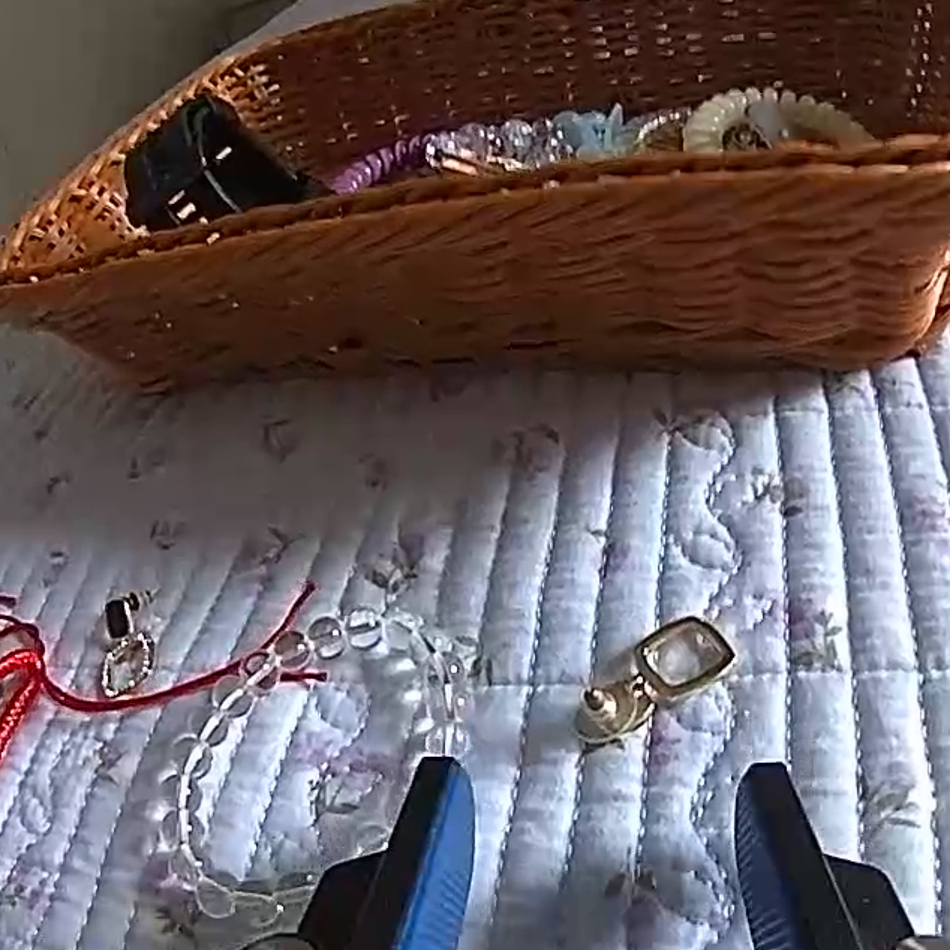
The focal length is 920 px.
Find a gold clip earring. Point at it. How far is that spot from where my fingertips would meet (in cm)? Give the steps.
Where the fingertips would meet: at (613, 801), depth ≈ 12.9 cm
Gold clip earring: at (663, 678), depth ≈ 15.1 cm
Forward = object depth − fingertip depth = 15.1 − 12.9 = 2.2 cm
Right of the fingertips ≈ 0.8 cm
Down from the fingertips ≈ -1.5 cm
Straight-line distance = √(forward² + right² + down²) = √(2.2² + 0.8² + (-1.5)²) = 2.8 cm
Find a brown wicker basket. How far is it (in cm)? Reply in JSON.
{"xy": [550, 273], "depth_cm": 17.7}
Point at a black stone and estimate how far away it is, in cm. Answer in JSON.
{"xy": [126, 643], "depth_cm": 18.5}
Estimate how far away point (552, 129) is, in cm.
24.3
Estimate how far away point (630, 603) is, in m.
0.166
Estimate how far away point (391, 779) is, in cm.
15.1
